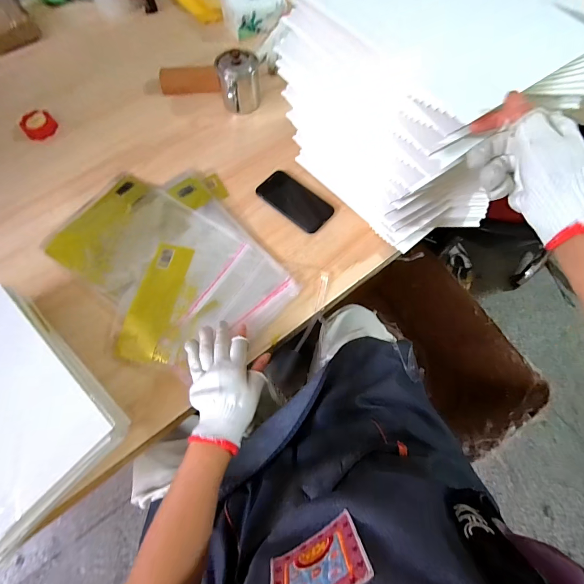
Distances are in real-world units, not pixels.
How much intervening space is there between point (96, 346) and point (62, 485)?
0.641ft

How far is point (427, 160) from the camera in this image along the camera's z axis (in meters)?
0.352

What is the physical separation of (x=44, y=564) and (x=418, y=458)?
4.200ft

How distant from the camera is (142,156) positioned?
26.20 inches

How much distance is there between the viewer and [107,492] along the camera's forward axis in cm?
110.8

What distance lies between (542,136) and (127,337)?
57.4 centimetres

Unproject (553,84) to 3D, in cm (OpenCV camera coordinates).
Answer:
(27.9, -22.2, 34.5)

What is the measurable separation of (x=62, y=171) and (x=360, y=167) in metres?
0.609

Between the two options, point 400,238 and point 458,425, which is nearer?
point 400,238

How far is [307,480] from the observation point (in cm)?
44.0

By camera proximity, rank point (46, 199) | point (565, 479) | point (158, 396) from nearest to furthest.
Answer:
point (158, 396)
point (46, 199)
point (565, 479)

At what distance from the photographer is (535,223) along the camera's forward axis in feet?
1.002

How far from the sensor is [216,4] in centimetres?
81.8

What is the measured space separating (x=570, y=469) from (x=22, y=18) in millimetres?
2119

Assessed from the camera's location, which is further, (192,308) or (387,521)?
(192,308)

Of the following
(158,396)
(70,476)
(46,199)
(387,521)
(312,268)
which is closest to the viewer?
(387,521)

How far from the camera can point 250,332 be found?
0.543 meters

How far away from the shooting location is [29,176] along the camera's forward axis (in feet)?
2.166

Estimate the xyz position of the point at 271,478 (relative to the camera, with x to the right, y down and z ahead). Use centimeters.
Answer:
(-3.2, 28.7, 51.8)

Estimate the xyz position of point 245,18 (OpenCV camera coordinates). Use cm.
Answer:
(-11.0, -64.5, 75.0)

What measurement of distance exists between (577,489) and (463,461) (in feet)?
3.482

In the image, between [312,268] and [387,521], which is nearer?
[387,521]

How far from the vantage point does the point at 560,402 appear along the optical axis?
1293 mm
